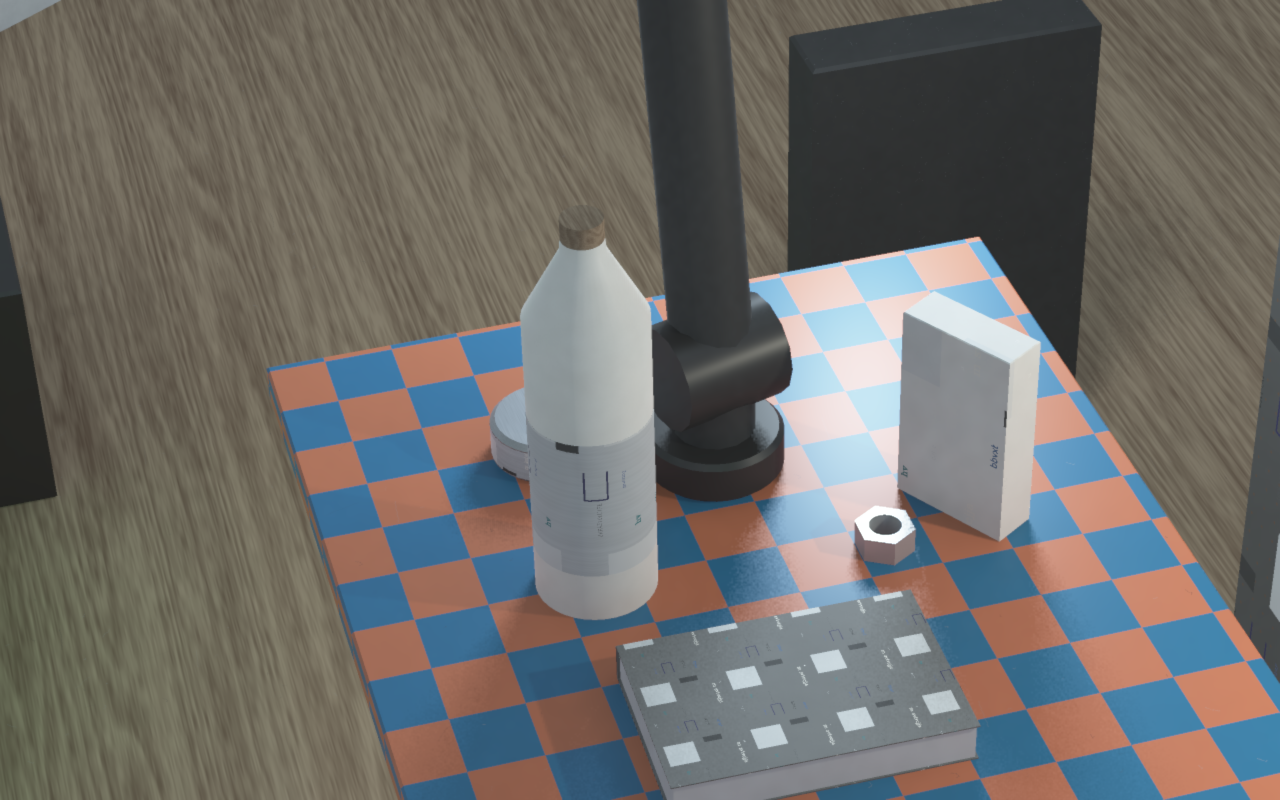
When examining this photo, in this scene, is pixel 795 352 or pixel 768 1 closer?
pixel 795 352

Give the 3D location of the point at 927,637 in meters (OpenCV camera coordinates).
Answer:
(0.196, 0.162, 2.117)

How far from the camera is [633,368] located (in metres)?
2.069

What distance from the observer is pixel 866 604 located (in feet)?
7.039

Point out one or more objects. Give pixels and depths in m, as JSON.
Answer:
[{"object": "bottle", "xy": [590, 427], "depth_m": 2.082}, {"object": "book", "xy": [797, 702], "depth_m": 2.068}]

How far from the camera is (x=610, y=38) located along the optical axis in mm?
4639

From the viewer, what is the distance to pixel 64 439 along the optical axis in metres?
3.884

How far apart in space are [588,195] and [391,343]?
1.390 feet

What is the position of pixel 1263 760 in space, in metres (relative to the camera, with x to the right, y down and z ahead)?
(0.414, 0.239, 2.056)

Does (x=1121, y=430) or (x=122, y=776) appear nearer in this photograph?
(x=122, y=776)

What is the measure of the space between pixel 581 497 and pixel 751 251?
2088 mm

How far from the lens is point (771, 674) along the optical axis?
82.31 inches

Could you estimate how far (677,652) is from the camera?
6.925 ft

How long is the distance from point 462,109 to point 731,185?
2351 millimetres

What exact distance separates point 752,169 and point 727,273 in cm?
215.5

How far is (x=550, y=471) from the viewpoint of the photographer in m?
2.116

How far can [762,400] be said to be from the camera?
2327 mm

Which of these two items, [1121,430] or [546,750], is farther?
[1121,430]
